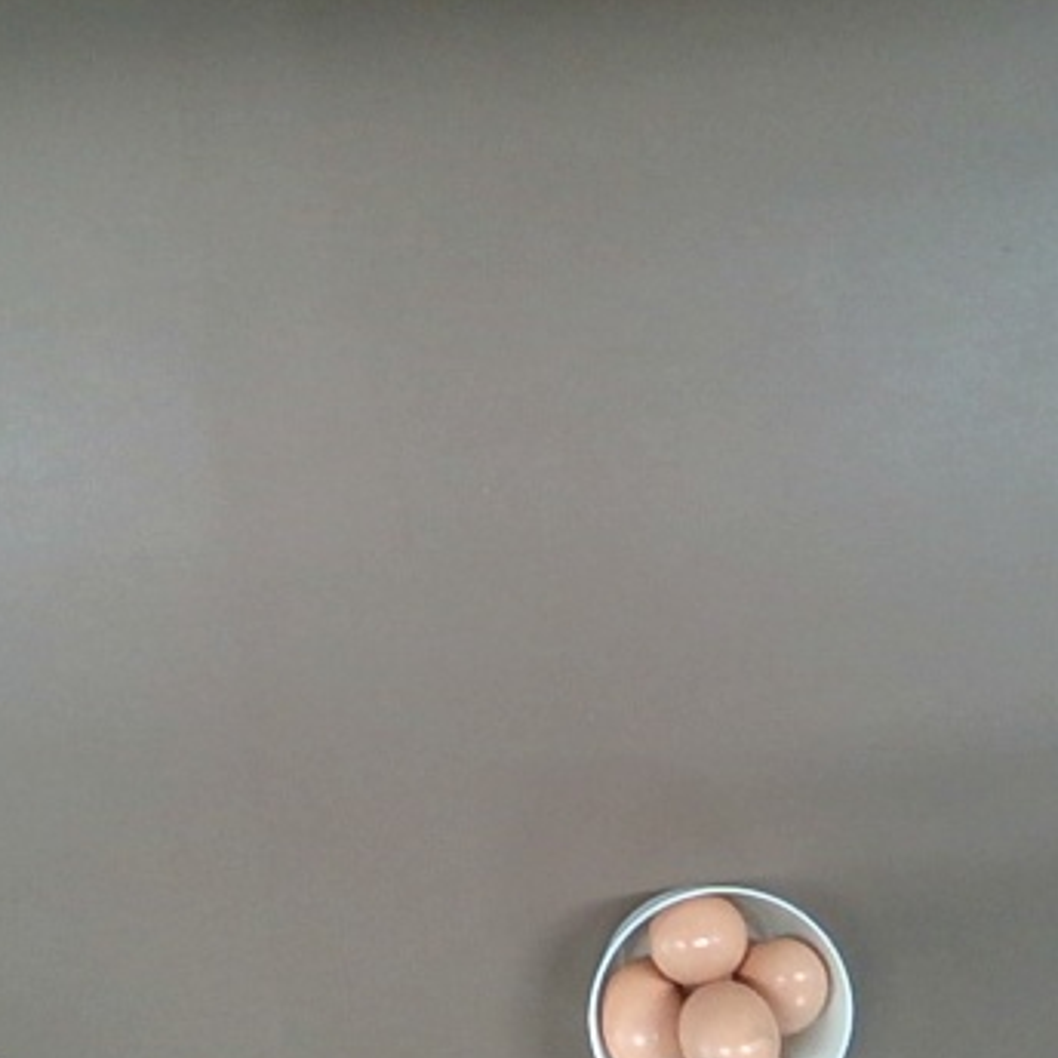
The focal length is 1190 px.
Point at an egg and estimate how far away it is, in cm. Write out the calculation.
Location: (702, 930)
Endpoints: (650, 953), (745, 929)
Apparent size = √((745 − 650)² + (953 − 929)²) = 98 px
Actual size ≈ 4.4 cm
Distance = focal length × actual size / apparent size = 1190 × 4.4 / 98 = 53.4 cm
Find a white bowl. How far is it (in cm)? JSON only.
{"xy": [816, 1053], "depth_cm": 53.5}
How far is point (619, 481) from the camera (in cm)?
55.2
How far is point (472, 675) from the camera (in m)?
0.561
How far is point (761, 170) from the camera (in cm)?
53.9
